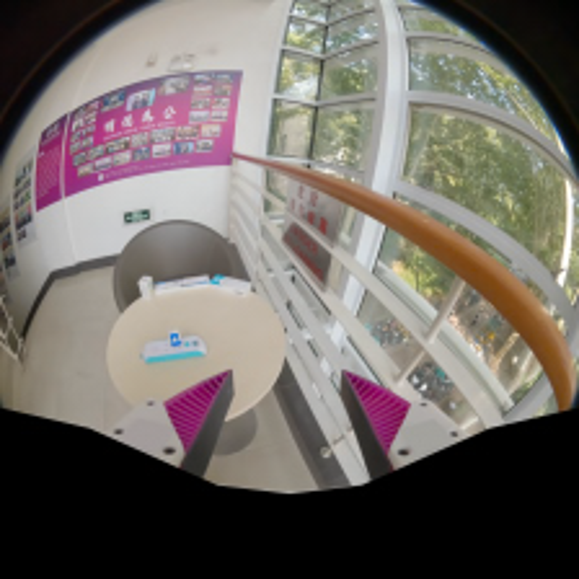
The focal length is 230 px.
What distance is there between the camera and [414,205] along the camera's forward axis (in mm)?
1364

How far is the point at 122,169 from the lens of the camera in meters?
1.662

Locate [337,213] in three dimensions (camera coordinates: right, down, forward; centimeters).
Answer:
(13.8, -22.0, 62.5)

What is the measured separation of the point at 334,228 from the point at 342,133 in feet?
6.522

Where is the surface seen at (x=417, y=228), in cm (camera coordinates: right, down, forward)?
(22.2, -10.5, 34.0)

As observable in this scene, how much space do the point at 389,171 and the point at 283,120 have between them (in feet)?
5.134

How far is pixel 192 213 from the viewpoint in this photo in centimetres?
235.0

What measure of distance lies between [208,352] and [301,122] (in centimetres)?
275.2

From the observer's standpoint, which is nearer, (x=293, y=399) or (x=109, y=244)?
(x=293, y=399)

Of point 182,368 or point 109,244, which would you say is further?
point 109,244

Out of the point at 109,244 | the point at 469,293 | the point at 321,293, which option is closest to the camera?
the point at 321,293

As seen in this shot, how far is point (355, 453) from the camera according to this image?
620mm

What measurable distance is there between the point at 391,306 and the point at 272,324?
0.402 metres

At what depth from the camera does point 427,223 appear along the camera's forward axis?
0.326 meters

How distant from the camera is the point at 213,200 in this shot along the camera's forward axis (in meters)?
2.362

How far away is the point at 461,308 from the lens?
1174mm

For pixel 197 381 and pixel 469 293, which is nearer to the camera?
pixel 197 381

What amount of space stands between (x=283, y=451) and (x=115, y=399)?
3.937 feet

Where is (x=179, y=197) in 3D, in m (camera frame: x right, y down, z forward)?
(-1.237, -1.021, 2.178)

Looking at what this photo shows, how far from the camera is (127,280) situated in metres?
1.095

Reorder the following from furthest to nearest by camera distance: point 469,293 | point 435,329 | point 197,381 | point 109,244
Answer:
point 109,244
point 469,293
point 197,381
point 435,329

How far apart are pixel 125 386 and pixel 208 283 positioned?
519 mm

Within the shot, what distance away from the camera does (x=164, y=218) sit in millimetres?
2235
